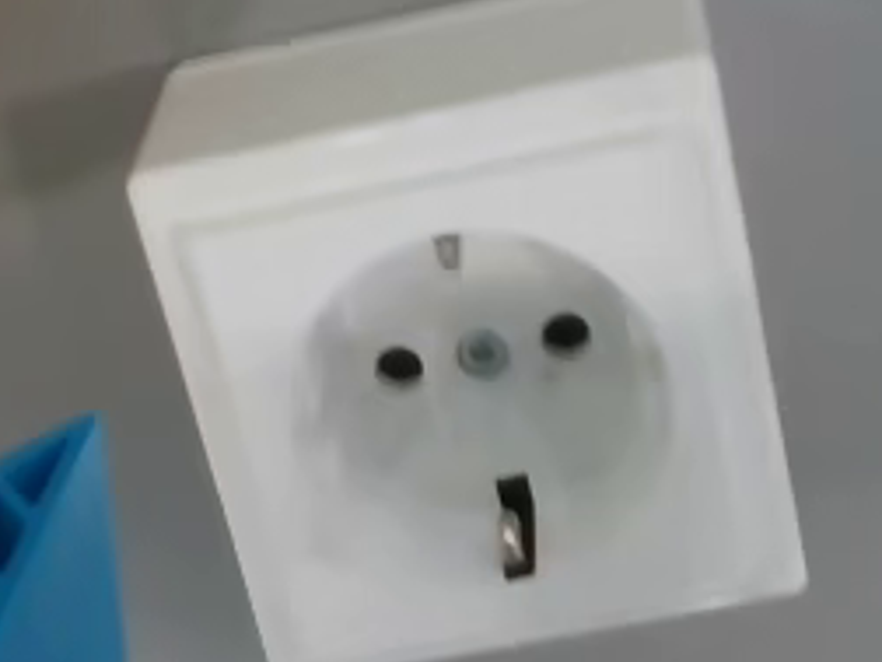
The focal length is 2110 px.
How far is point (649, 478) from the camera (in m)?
0.23
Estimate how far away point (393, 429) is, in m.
0.23
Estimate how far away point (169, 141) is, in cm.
22.4
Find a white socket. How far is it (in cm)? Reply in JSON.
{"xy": [449, 243], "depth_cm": 21.8}
